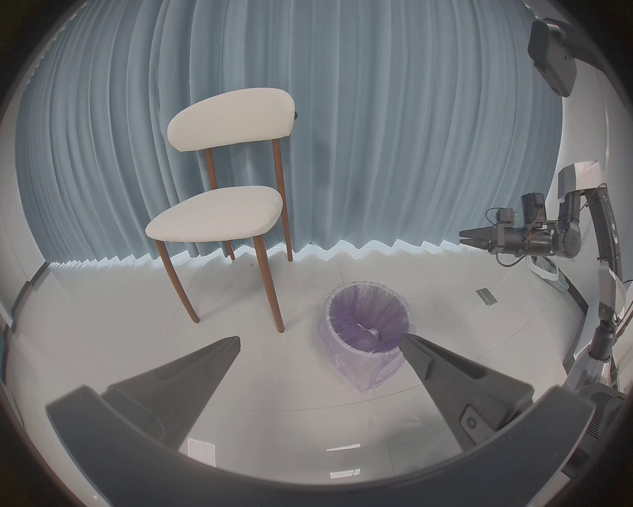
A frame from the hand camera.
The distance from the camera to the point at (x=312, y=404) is 41.1 centimeters.
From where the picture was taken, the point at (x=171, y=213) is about 41.9 centimeters away.
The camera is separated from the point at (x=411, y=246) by 109.5 centimeters.
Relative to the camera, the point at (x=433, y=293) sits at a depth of 75.6 centimeters.
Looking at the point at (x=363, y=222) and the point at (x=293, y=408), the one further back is the point at (x=363, y=222).
